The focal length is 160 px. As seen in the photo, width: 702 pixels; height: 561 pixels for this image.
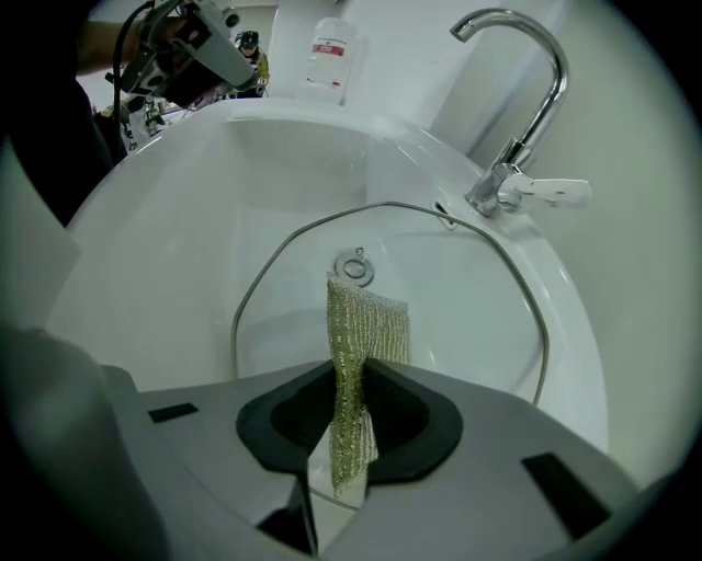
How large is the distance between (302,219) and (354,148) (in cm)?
22.1

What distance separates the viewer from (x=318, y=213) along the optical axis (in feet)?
0.994

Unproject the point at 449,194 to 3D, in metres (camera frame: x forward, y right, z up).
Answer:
(0.200, 0.136, 0.119)

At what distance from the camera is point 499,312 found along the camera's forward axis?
0.140 metres

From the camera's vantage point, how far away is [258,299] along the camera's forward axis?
19.2 cm

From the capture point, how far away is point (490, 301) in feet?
0.487

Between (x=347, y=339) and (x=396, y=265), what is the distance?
0.613 ft

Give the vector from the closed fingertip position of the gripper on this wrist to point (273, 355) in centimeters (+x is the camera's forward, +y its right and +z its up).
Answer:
(5.9, -8.1, -3.3)

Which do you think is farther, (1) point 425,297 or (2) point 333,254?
(2) point 333,254

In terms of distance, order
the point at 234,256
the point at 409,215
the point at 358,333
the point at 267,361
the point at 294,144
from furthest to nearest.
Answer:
1. the point at 294,144
2. the point at 409,215
3. the point at 234,256
4. the point at 267,361
5. the point at 358,333

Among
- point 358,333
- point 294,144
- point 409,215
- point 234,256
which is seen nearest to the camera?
point 358,333

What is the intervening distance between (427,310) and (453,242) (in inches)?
3.83

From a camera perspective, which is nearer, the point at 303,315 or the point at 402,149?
the point at 303,315

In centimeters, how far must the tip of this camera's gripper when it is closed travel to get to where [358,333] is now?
1.9

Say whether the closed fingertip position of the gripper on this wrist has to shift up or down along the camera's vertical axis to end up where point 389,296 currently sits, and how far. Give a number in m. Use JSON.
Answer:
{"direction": "up", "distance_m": 0.026}

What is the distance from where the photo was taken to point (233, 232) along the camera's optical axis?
0.724 feet

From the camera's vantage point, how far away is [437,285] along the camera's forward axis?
8.11 inches

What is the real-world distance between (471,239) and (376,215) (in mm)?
187

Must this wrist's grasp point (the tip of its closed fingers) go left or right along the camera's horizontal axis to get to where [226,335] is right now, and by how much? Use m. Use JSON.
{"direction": "left", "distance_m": 0.135}

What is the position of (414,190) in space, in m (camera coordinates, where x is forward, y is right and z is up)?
(0.237, 0.098, 0.142)

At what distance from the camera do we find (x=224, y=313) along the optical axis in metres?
0.165

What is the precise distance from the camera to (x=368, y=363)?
0.328 ft

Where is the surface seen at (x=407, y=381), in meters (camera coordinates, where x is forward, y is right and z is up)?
(0.075, 0.028, -0.053)

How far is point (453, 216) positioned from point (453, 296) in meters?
0.102

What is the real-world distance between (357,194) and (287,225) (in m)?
0.174

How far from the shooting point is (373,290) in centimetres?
25.3

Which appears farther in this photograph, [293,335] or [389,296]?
[389,296]
